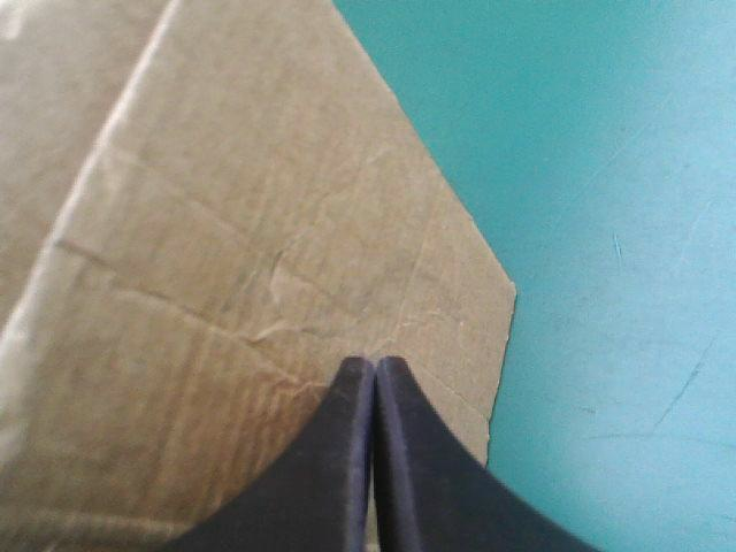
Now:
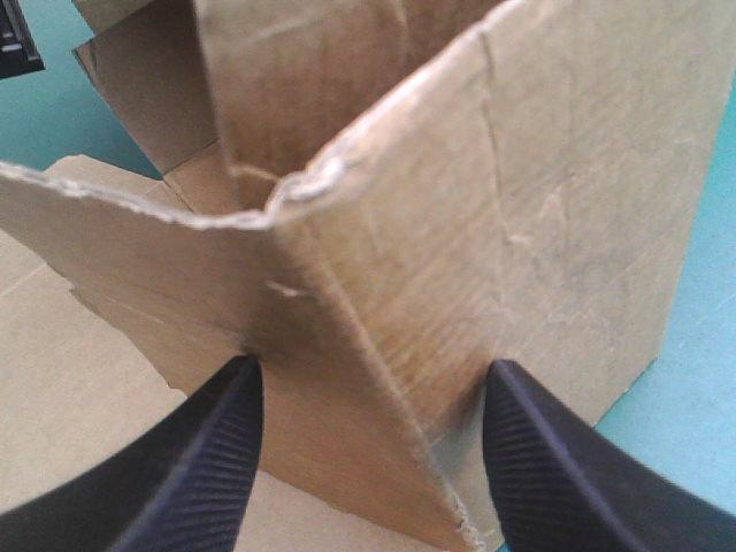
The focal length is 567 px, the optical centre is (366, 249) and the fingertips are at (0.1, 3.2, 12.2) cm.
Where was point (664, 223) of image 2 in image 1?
[421, 213]
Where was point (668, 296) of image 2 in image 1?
[483, 251]
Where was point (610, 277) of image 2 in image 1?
[405, 282]
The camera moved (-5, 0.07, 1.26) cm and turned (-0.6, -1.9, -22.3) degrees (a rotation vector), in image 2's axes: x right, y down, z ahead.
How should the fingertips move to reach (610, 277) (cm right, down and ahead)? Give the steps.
Match in image 1: (405, 282)
Lens distortion: small
Without the rotation = (405, 282) rotated by (0.6, 1.9, 22.3) degrees = (409, 292)
Shift in x = 409 - 610 = -201 px
Pixels from centre = 409 - 366 = 43 px
Depth = (focal length · move right - pixels from centre · move ahead) / shift = (567 · (-5) - 43 · 1.26) / (-201) = (-2835 - 54.18) / (-201) = -2889.18 / (-201) = 14.4 cm
Right of the camera = (x - centre x) · depth / focal length = (610 - 366) · 14.4 / 567 = 6.2 cm
Down from the camera = (y - centre y) · depth / focal length = (277 - 249) · 14.4 / 567 = 0.7 cm
Offset = (right, down, depth) - fingertips = (6.2, 0.7, 14.4) - (0.1, 3.2, 12.2) = (6.1, -2.5, 2.2) cm
Between the fingers? no
